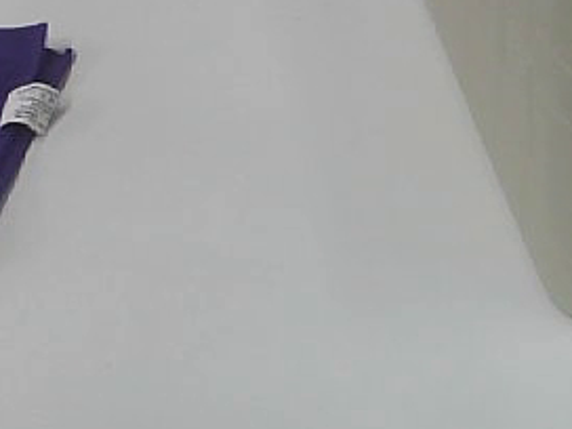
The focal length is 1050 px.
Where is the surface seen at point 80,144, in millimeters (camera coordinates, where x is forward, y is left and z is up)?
(535, 101, 34)

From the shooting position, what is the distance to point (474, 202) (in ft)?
1.59

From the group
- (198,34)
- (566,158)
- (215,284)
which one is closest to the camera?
(566,158)

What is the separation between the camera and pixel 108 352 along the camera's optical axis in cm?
44.2

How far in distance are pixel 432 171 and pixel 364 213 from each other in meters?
0.04

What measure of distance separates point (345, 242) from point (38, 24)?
8.88 inches

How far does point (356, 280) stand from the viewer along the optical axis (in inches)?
18.05

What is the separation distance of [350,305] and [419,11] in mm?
212

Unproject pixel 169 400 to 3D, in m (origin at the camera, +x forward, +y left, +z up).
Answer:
(0.423, 0.047, -0.075)

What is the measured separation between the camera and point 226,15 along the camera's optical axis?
0.60 m

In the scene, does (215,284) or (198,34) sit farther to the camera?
(198,34)

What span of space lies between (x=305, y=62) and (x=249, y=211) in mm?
111

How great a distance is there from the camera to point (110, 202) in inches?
19.85

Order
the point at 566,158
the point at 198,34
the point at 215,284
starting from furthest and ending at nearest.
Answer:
1. the point at 198,34
2. the point at 215,284
3. the point at 566,158

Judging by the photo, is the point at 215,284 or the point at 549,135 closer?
the point at 549,135

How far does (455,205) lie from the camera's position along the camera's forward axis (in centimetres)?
48.6

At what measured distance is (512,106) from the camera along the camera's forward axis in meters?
0.43

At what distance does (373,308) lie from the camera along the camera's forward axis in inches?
17.62

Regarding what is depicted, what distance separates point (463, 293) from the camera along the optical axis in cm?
44.9

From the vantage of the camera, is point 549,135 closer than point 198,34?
Yes

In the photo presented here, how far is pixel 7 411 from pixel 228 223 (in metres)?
0.13

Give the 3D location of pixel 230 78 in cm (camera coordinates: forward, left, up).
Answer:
(56.1, 2.9, 7.1)
